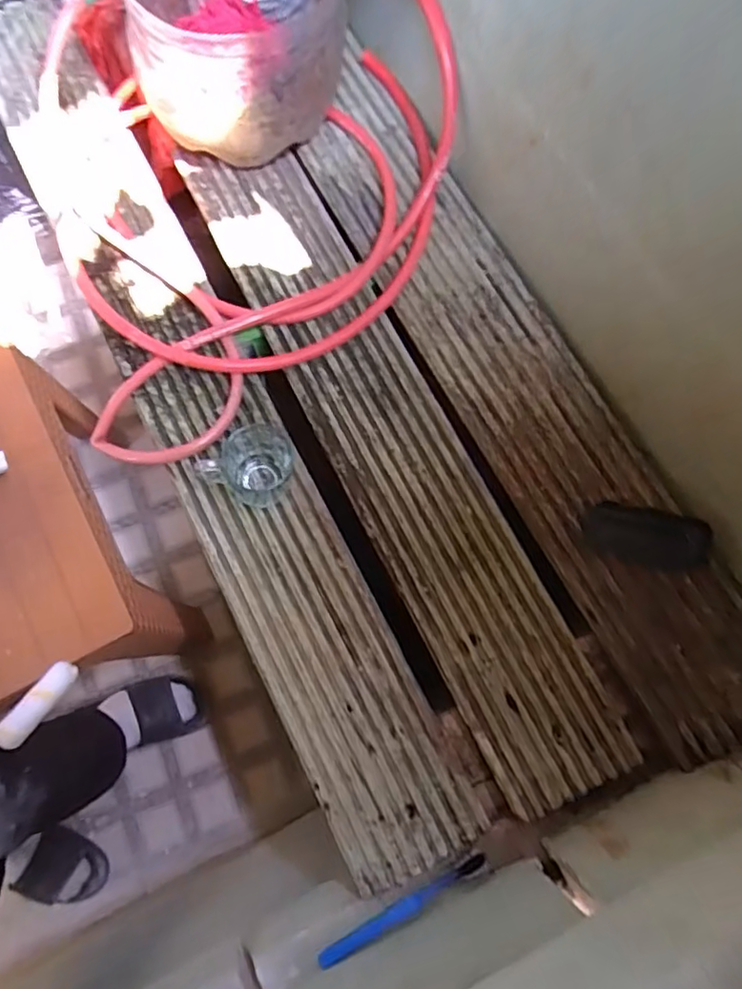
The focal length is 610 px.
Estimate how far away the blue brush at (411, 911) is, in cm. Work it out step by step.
Opposite edges: (317, 963), (485, 861)
Physical span across the view ≈ 18.6 cm
Span in pixels = √((485 − 317)² + (963 − 861)²) = 197 px
Distance = focal length × physical span ÷ span in pixels = 610 × 18.6 ÷ 197 = 57.6 cm
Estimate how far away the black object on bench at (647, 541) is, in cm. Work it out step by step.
Opposite edges: (579, 522), (712, 553)
Physical span across the view ≈ 13.8 cm
Span in pixels = √((712 − 579)² + (553 − 522)²) = 137 px
Distance = focal length × physical span ÷ span in pixels = 610 × 13.8 ÷ 137 = 61.4 cm
